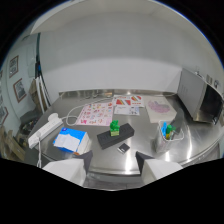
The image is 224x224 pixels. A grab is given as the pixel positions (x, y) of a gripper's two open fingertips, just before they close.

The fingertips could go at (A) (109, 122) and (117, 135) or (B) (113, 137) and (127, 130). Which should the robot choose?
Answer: A

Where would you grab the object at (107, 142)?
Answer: [[106, 129], [120, 123]]

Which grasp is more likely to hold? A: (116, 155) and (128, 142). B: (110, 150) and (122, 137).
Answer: A

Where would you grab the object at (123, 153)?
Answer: [[118, 154], [128, 144]]

